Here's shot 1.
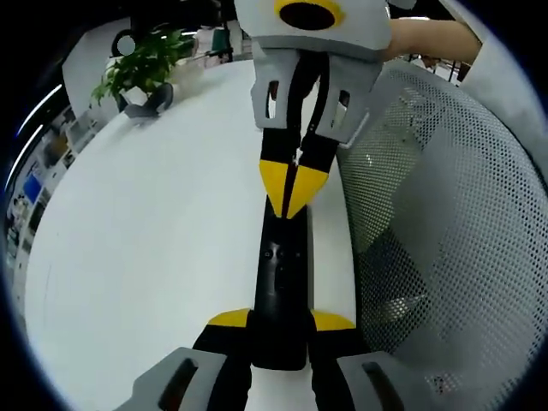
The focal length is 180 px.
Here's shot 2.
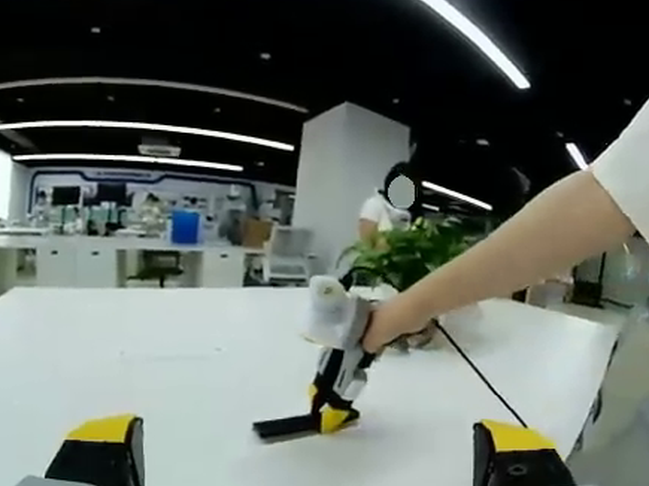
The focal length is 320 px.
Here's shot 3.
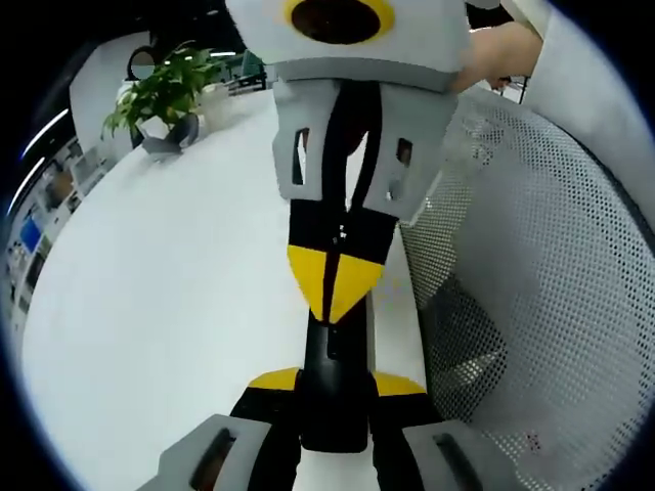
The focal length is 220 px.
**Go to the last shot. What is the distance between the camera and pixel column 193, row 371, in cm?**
12.2 cm

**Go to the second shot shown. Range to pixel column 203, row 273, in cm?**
266.5 cm

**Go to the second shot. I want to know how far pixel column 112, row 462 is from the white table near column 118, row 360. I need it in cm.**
53.5 cm

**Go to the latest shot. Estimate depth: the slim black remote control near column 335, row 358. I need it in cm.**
12.3 cm

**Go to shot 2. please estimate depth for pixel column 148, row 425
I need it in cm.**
31.4 cm

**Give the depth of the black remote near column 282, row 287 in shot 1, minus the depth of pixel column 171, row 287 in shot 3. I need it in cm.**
-3.9 cm

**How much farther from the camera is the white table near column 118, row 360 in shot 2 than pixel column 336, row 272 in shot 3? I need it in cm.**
34.2 cm

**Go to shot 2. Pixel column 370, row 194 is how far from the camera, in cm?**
344.4 cm

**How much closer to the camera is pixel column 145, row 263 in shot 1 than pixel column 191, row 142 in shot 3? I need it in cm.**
24.9 cm

